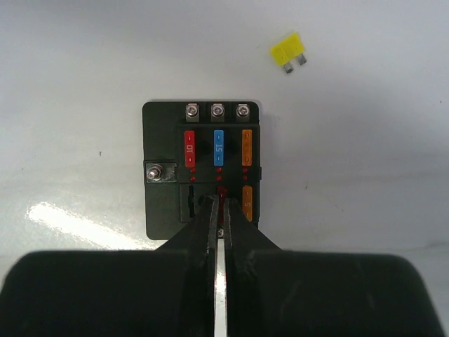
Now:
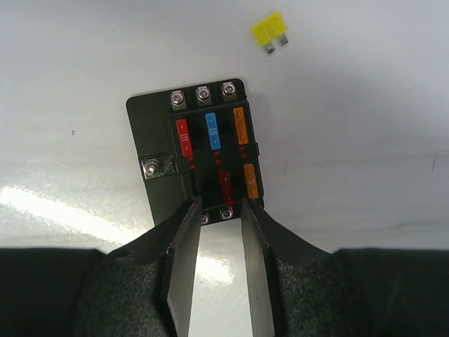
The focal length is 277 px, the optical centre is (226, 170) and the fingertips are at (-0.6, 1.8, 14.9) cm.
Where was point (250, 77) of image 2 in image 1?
[266, 99]
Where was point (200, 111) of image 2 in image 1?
[211, 126]
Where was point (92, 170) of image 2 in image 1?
[118, 189]
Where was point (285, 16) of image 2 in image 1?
[303, 37]
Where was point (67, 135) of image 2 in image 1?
[95, 155]
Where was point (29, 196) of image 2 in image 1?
[58, 214]
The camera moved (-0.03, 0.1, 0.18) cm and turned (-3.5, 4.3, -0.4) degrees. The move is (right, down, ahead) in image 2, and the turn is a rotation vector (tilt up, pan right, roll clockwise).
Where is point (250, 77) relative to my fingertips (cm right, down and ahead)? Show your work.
Same point in image 1: (266, 99)
Lens distortion: small
Without the rotation = (266, 99) rotated by (3.5, -4.3, 0.4) degrees = (246, 82)
Shift in y = 82 - 77 = 5 px, too small to triangulate
Depth by eye: about 17.0 cm
Right of the camera = (x - centre x) * depth / focal length = (250 - 226) * 17.0 / 277 = 1.5 cm
Down from the camera = (y - centre y) * depth / focal length = (77 - 170) * 17.0 / 277 = -5.7 cm
Offset = (right, down, depth) - fingertips = (1.5, -5.7, 17.0) - (-0.6, 1.8, 14.9) = (2.1, -7.5, 2.1) cm
Would closing now pinch that exact spot? no
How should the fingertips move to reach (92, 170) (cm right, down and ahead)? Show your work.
Same point in image 1: (118, 189)
Lens distortion: small
Without the rotation = (118, 189) rotated by (3.5, -4.3, 0.4) degrees = (93, 172)
Shift in y = 172 - 170 = 2 px, too small to triangulate
Depth by eye: about 16.7 cm
Right of the camera = (x - centre x) * depth / focal length = (92 - 226) * 16.7 / 277 = -8.1 cm
Down from the camera = (y - centre y) * depth / focal length = (170 - 170) * 16.7 / 277 = 0.0 cm
Offset = (right, down, depth) - fingertips = (-8.1, 0.0, 16.7) - (-0.6, 1.8, 14.9) = (-7.5, -1.8, 1.8) cm
Would closing now pinch that exact spot? no
